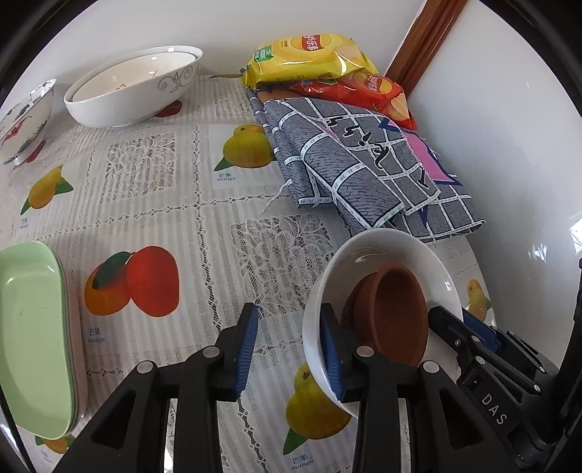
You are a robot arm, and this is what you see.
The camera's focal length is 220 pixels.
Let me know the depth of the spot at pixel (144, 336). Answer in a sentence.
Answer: The distance from the camera to the spot at pixel (144, 336) is 122 millimetres.
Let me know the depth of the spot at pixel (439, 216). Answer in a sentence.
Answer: The distance from the camera to the spot at pixel (439, 216) is 219 millimetres.
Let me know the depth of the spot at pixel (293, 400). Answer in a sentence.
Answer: The distance from the camera to the spot at pixel (293, 400) is 130 millimetres.
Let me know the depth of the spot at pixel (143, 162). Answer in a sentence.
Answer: The distance from the camera to the spot at pixel (143, 162) is 173 millimetres.
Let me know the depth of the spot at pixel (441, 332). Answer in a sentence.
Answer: The distance from the camera to the spot at pixel (441, 332) is 126 millimetres.
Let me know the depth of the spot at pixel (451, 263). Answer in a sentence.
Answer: The distance from the camera to the spot at pixel (451, 263) is 226 millimetres.
